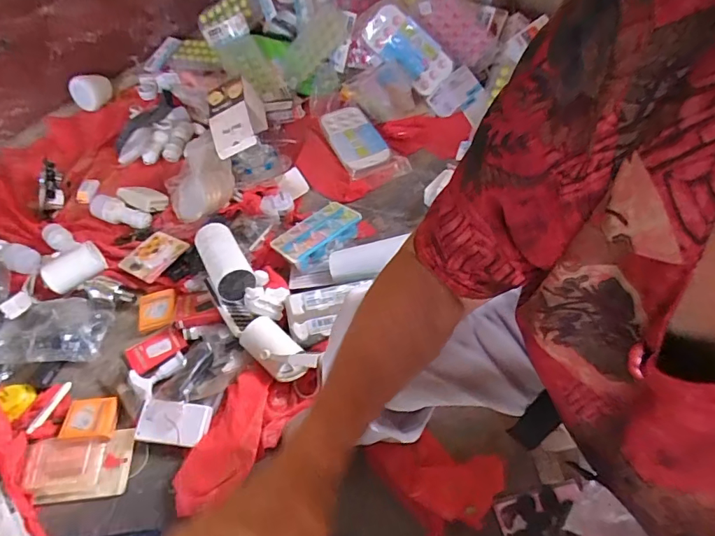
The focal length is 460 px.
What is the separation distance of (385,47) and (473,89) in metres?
0.28

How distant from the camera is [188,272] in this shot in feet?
3.30

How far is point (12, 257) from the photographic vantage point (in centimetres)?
100.1

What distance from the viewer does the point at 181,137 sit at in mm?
1237

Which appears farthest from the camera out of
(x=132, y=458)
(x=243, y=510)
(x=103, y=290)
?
(x=103, y=290)

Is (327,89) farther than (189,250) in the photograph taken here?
Yes

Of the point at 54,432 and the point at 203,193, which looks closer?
the point at 54,432

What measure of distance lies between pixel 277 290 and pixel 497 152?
2.333ft

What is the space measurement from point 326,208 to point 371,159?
23.6 centimetres

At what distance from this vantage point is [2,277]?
0.98 m

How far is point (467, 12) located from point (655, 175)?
4.428 ft

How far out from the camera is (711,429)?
212 millimetres

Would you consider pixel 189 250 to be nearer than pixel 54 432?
No

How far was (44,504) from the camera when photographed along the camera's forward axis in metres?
0.76

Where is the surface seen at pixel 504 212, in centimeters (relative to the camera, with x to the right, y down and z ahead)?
(9.0, -3.4, 28.1)

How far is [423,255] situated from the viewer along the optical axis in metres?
0.36

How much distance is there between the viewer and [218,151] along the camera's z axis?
1129 mm

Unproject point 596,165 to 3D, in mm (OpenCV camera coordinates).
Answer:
(114, -49, 220)

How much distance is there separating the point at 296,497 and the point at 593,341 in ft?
0.65

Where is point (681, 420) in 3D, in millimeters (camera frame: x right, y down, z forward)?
(155, 73, 221)

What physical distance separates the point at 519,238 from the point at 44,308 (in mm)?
1003

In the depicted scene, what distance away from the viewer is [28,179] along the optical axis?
1.21 m

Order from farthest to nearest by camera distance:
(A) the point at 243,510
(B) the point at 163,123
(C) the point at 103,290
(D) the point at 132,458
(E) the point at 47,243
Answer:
1. (B) the point at 163,123
2. (E) the point at 47,243
3. (C) the point at 103,290
4. (D) the point at 132,458
5. (A) the point at 243,510
